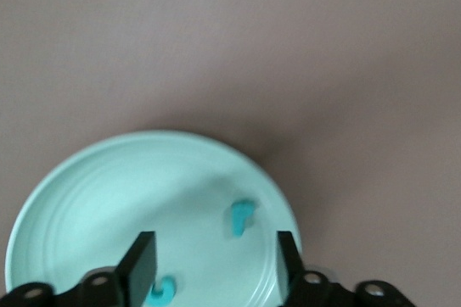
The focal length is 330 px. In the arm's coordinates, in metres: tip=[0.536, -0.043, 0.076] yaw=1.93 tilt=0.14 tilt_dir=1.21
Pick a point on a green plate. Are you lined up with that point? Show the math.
Green plate: at (215, 211)
Going straight down, the gripper lands at: (210, 188)
Gap right in the image ≈ 0.002 m
Gap up in the image ≈ -0.019 m
Image right, in the arm's axes = (cos(yaw), sin(yaw)) = (cos(1.93), sin(1.93)) = (-0.352, 0.936)
Image up, in the arm's axes = (-sin(yaw), cos(yaw)) = (-0.936, -0.352)
Move = gap right * image right + gap up * image up = 0.002 * (-0.352, 0.936) + (-0.019) * (-0.936, -0.352) = (0.017, 0.009) m
Goal = tip + move = (0.536, -0.043) + (0.017, 0.009) = (0.553, -0.034) m
Length of the move = sqrt(0.017^2 + 0.009^2) = 0.019 m
Lined up (within 0.02 m)? 0.019 < 0.02, so yes
